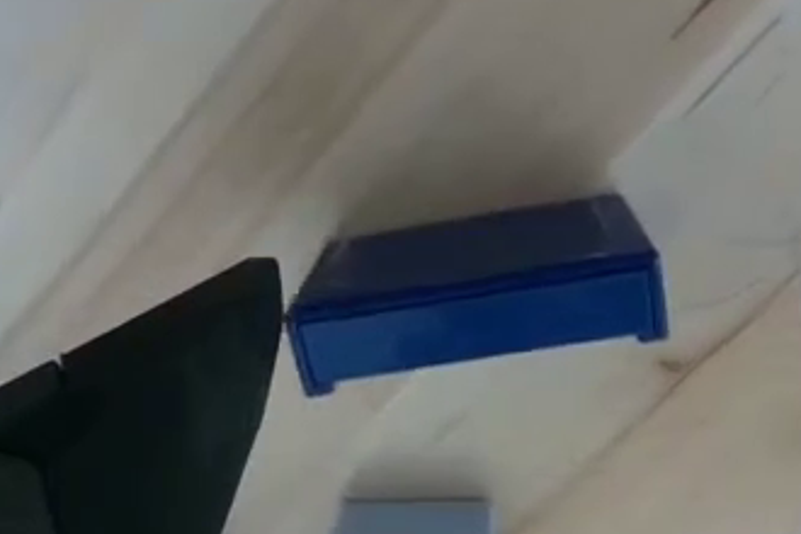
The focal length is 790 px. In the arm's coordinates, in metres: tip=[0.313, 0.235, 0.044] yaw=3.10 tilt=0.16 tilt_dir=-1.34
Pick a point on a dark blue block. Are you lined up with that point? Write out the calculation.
Dark blue block: at (518, 280)
Spot straight below the gripper: (558, 241)
Gap right in the picture ≈ -0.007 m
Gap up in the picture ≈ -0.005 m
Picture right, in the arm's axes = (cos(yaw), sin(yaw)) = (cos(3.10), sin(3.10)) = (-0.999, 0.042)
Picture up, in the arm's axes = (-sin(yaw), cos(yaw)) = (-0.042, -0.999)
Move = gap right · picture right + gap up · picture up = -0.007 · (-0.999, 0.042) + (-0.005) · (-0.042, -0.999) = (0.007, 0.005) m
Goal = tip + move = (0.313, 0.235) + (0.007, 0.005) = (0.320, 0.240) m
Length of the move = √(0.007² + 0.005²) = 0.009 m
Lined up (within 0.02 m)? 0.009 < 0.02, so yes
